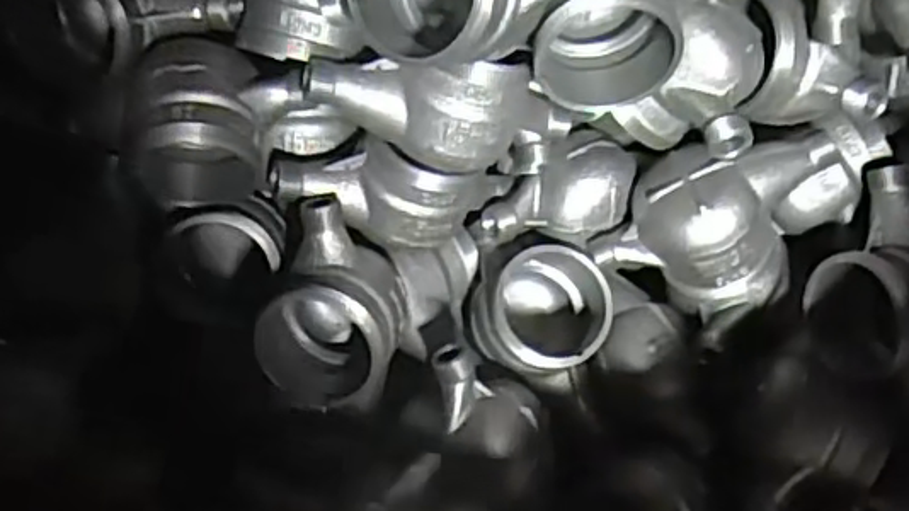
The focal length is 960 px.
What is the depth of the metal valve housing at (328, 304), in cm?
62.7
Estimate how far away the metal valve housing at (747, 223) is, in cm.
64.3
